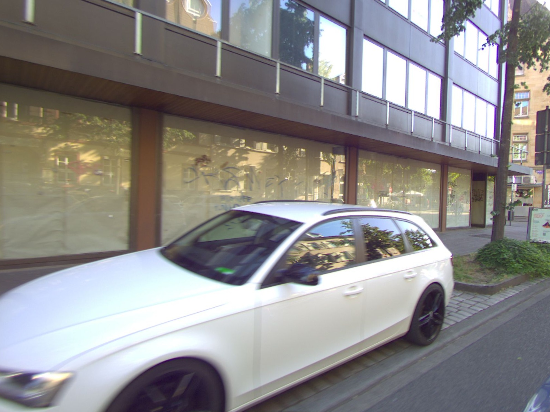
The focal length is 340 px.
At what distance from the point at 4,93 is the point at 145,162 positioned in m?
2.22

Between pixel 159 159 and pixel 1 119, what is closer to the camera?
pixel 1 119

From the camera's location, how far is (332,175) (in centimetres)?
977

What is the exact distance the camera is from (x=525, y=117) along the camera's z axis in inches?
1197

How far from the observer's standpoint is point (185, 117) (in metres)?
7.08

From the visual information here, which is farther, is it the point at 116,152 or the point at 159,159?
the point at 159,159

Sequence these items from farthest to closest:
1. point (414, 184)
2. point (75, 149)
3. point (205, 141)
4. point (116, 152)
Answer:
1. point (414, 184)
2. point (205, 141)
3. point (116, 152)
4. point (75, 149)

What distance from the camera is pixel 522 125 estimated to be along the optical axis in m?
30.5

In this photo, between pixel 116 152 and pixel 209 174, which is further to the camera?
pixel 209 174

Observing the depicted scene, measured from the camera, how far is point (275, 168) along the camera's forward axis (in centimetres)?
854

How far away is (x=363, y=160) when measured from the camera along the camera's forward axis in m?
10.7

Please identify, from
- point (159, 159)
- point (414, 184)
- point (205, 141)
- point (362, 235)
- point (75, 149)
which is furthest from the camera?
point (414, 184)

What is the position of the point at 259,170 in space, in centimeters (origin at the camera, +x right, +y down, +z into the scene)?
(-38, -82, 825)

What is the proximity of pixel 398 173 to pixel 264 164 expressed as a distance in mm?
5835

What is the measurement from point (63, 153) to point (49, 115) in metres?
0.61

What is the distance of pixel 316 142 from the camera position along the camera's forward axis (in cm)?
935

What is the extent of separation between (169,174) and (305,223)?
4880mm

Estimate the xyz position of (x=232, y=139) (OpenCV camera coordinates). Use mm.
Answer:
(-951, -1447, 7793)

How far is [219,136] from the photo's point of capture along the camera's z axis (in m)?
7.57

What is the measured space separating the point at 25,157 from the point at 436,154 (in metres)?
11.5

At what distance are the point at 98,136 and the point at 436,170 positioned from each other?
12.2 m

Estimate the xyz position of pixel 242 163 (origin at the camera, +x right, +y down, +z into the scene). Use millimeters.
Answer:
(-748, -946, 7952)

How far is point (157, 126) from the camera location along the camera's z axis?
6.70 metres
